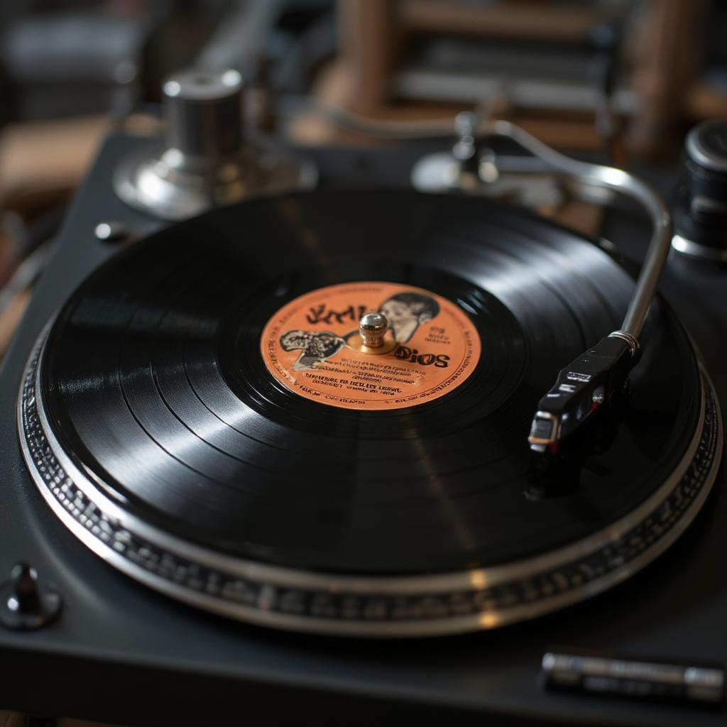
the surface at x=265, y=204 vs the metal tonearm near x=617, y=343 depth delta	5.5 inches
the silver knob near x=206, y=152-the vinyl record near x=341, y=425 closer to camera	the vinyl record
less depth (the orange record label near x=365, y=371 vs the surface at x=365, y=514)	the surface at x=365, y=514
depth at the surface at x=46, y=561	24.8 inches
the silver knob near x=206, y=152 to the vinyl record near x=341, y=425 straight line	9.7 inches
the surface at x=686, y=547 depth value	25.1 inches
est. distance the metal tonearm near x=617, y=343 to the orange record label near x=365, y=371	4.7 inches
